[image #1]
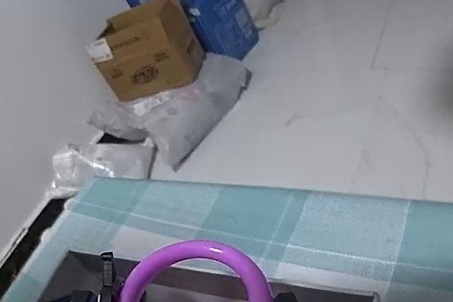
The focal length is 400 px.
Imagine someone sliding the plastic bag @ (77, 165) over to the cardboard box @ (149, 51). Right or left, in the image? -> right
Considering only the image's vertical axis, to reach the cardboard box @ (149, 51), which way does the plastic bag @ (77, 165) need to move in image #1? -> up
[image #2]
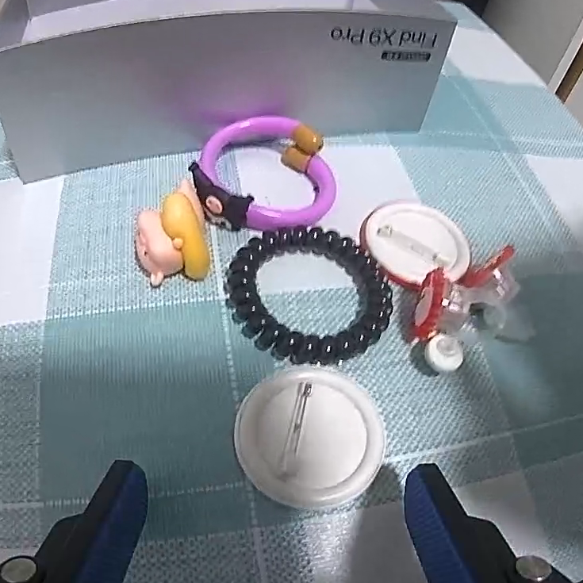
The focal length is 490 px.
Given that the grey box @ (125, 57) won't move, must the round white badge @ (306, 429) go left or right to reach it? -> left
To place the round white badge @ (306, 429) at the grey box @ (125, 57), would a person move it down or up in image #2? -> up
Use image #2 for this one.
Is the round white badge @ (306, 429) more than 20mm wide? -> yes
